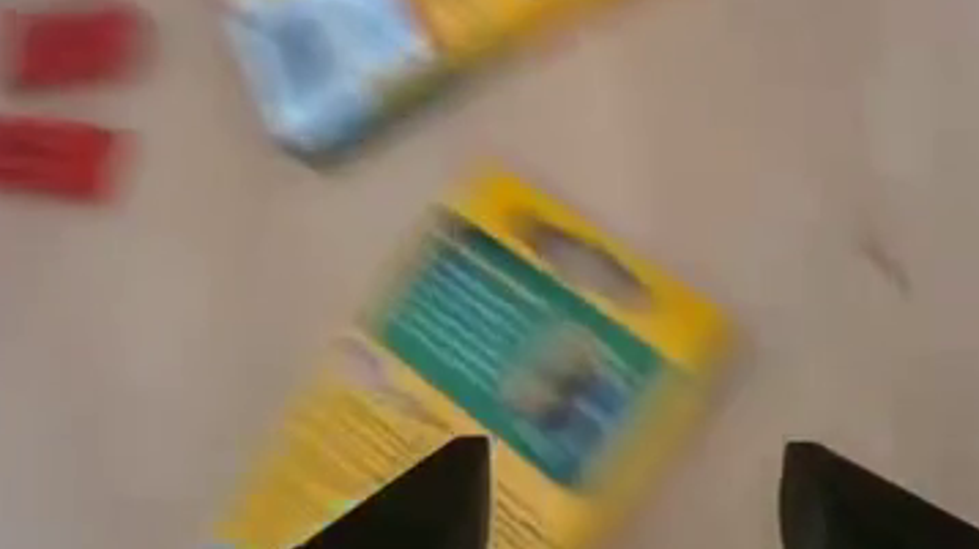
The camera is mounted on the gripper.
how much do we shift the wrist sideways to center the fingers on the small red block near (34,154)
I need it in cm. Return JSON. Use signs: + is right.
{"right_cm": -15.6}
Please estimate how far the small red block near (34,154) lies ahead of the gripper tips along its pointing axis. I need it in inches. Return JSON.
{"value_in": 6.0}
